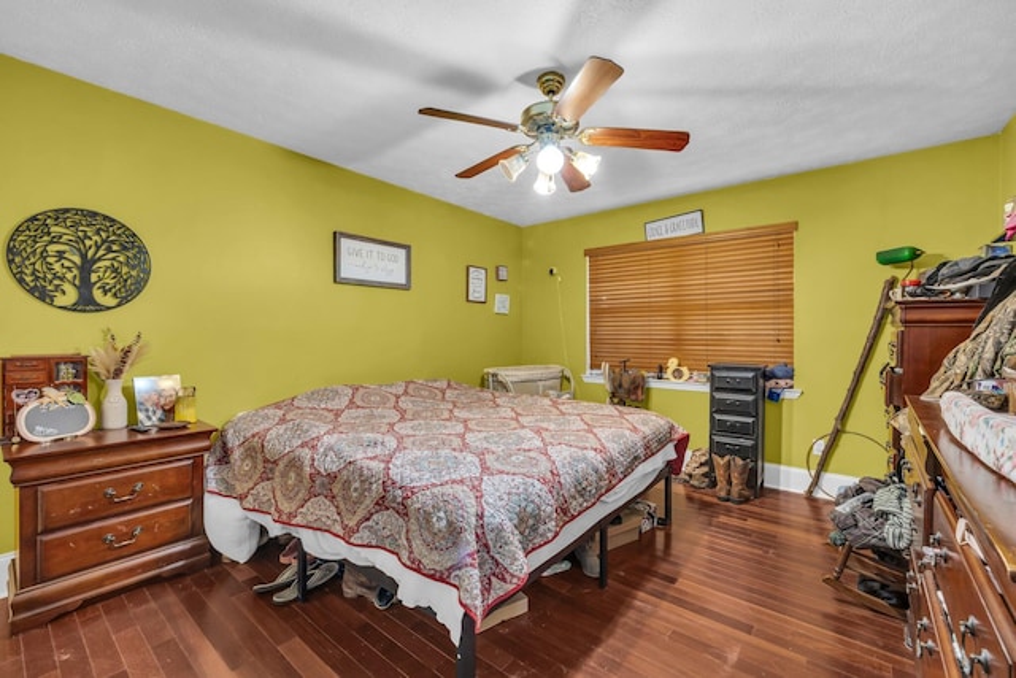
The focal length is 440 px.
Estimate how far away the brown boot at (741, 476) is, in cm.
326.4
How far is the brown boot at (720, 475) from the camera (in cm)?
333.6
